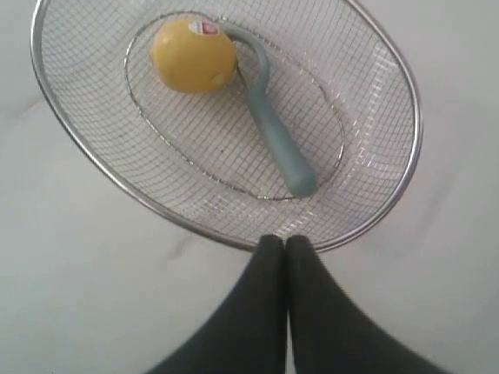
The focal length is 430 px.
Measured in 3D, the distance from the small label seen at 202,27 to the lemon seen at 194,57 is 2.3cm.
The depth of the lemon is 30.8cm.
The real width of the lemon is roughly 6.3cm.
